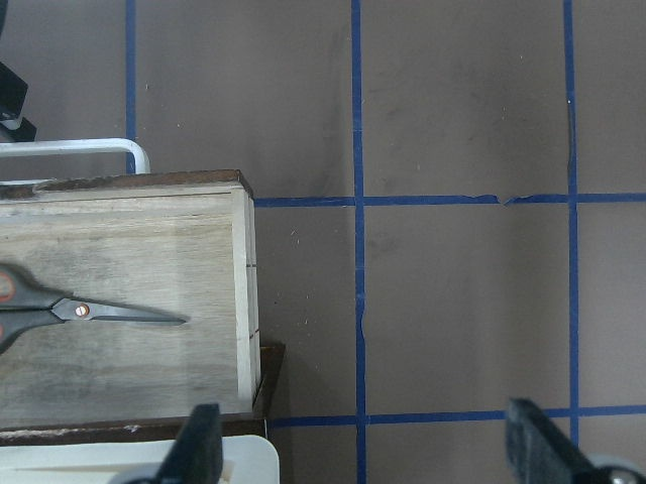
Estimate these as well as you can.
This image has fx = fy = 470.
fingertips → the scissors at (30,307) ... 32.0 cm.
